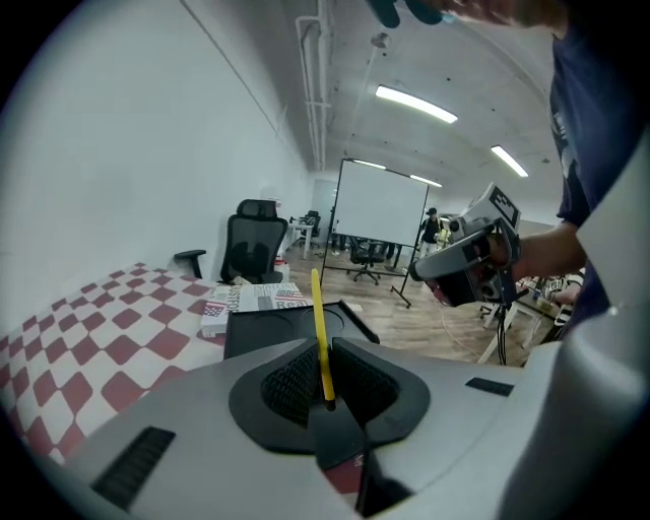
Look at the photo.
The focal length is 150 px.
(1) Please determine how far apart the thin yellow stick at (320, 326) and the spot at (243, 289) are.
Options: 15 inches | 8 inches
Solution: 15 inches
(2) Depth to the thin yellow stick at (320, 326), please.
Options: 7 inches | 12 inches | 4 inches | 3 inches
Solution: 4 inches
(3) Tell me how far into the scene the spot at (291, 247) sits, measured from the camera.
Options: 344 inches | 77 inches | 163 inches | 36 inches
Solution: 163 inches
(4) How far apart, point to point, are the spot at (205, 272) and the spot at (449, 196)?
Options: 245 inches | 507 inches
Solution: 245 inches
